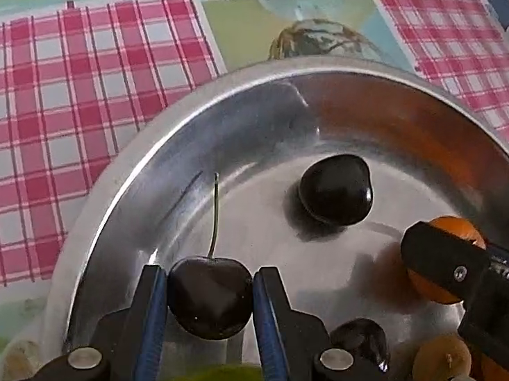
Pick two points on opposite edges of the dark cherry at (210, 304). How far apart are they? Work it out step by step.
Physical size ≈ 2.5 cm
Endpoints: (210, 255), (210, 340)
Size in the image = 340 − 255 = 85 px
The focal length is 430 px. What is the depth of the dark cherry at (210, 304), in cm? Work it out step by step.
Depth = focal length × physical size / size in the image = 430 × 2.5 / 85 = 12.6 cm
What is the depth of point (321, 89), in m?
0.164
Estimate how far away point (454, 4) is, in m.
0.260
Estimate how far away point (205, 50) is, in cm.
19.3
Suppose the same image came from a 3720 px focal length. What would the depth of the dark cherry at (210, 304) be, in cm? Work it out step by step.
Depth = focal length × physical size / size in the image = 3720 × 2.5 / 85 = 109.4 cm
